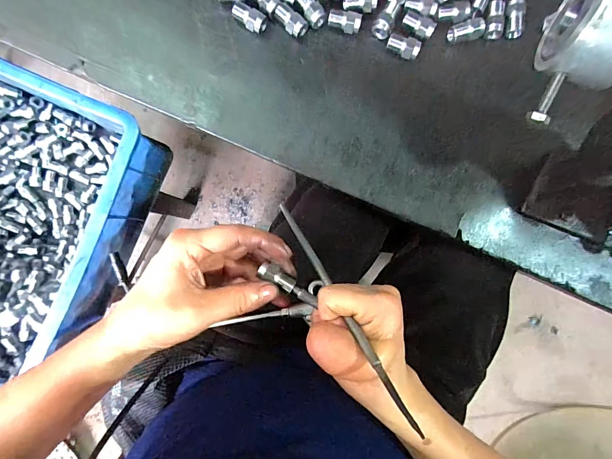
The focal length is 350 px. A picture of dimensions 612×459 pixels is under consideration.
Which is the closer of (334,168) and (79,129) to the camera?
(334,168)

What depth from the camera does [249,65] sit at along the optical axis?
1.062 feet

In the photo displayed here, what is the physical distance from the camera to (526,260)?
1.056 feet

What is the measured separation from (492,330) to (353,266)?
0.547 feet

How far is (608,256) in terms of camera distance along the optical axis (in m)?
0.320

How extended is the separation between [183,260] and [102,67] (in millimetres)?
214

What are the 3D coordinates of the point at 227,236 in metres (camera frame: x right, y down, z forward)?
(-0.053, 0.005, 0.237)

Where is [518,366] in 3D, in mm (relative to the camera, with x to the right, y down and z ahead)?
(565, 363, 910)

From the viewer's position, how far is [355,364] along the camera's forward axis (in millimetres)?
215

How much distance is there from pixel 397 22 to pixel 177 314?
0.306m

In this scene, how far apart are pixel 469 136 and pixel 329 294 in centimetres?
20.2

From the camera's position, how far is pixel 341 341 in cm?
21.8

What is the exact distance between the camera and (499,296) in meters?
0.368

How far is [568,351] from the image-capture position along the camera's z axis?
2.944ft

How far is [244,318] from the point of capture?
39.3cm

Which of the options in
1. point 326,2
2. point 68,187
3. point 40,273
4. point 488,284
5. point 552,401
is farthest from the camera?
point 552,401

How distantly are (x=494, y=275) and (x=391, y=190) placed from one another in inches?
5.88

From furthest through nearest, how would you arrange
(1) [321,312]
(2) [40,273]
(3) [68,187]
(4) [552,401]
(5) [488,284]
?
1. (4) [552,401]
2. (3) [68,187]
3. (2) [40,273]
4. (5) [488,284]
5. (1) [321,312]

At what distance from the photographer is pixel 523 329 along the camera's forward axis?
35.90 inches

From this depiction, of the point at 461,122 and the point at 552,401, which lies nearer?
the point at 461,122

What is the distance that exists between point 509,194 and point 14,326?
590 millimetres

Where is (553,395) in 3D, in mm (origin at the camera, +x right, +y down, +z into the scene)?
(654, 440, 902)

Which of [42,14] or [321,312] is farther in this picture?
[42,14]
